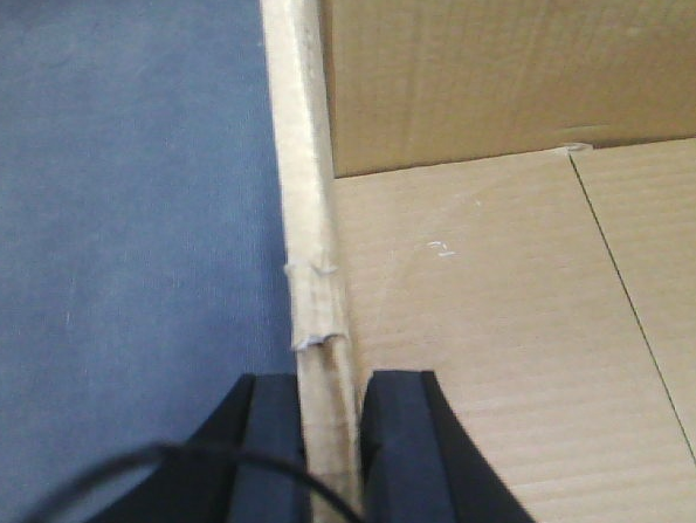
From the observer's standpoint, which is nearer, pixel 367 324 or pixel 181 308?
pixel 367 324

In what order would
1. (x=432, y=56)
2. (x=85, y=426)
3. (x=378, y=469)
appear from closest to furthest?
(x=378, y=469) → (x=432, y=56) → (x=85, y=426)

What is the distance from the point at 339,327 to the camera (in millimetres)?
99

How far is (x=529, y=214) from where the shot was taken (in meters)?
0.331

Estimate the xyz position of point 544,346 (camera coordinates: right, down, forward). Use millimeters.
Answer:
(99, 43, 298)

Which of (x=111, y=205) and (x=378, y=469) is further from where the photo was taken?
(x=111, y=205)

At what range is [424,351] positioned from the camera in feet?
0.963

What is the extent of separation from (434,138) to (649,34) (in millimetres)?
110

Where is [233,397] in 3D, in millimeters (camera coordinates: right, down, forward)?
(-20, 23, 100)

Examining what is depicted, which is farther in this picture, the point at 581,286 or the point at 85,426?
the point at 85,426

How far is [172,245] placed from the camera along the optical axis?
48.6 centimetres

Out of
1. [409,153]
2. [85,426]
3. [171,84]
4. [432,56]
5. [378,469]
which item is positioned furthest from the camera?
[171,84]

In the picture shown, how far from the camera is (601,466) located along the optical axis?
0.894ft

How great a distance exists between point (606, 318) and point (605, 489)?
83 millimetres

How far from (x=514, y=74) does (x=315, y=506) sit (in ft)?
0.815

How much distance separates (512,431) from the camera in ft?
0.914

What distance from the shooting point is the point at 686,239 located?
0.323 metres

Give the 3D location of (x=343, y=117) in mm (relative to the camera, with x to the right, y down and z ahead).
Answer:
(-2, -74, 293)

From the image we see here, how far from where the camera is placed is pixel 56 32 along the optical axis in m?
0.641

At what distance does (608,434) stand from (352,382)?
0.742 ft

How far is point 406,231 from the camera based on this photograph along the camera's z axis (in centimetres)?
32.5

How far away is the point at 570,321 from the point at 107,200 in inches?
16.12

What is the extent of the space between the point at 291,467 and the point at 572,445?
0.756 feet
